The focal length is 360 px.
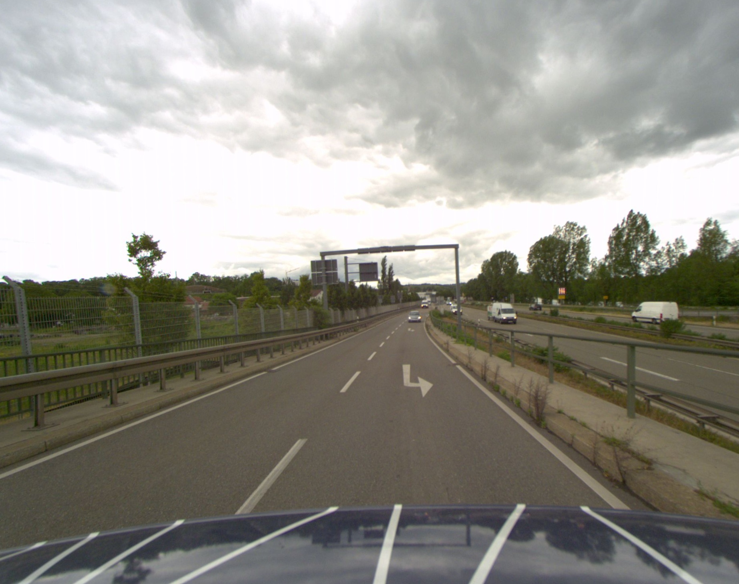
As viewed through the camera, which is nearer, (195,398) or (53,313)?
(53,313)

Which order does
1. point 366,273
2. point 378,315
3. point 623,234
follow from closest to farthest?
point 366,273
point 378,315
point 623,234

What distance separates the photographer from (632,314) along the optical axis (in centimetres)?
5081

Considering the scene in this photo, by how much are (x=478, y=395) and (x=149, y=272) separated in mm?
10180

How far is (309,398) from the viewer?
25.9ft

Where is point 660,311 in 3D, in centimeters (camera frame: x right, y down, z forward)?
(3295, 212, 3859)

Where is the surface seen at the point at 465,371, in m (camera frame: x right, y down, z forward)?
(2.92, 2.40, 10.61)

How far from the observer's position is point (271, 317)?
63.0ft

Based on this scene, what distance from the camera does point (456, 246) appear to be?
97.3 feet

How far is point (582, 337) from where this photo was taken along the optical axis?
3024 cm

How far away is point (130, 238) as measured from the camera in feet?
37.5

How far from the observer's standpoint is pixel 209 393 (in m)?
8.78

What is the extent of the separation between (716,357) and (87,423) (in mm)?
27960

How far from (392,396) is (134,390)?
221 inches

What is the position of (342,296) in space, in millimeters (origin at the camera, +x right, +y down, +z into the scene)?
(-2444, 509, 34762)

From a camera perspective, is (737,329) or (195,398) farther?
(737,329)

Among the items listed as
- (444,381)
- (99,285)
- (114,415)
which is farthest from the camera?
(99,285)

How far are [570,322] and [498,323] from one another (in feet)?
29.8

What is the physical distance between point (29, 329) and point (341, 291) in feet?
94.1

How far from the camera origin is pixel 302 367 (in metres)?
13.3

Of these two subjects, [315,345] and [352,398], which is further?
[315,345]

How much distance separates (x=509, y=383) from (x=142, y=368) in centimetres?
760

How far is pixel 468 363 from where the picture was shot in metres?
11.3
